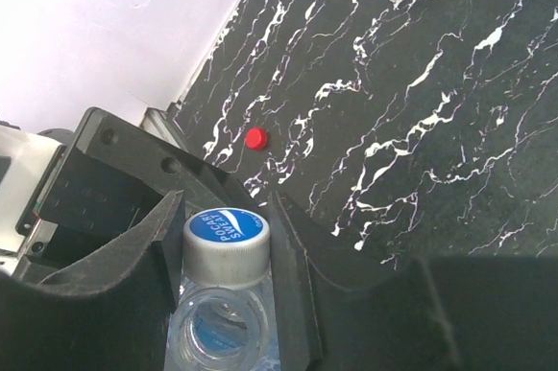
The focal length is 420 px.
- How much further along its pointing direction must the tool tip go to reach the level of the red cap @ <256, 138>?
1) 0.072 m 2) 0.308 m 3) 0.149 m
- 2
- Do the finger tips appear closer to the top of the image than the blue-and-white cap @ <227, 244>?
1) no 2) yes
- 2
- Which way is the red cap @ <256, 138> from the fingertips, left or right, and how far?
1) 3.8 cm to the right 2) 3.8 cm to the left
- 1
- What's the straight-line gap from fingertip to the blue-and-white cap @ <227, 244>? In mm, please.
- 24 mm
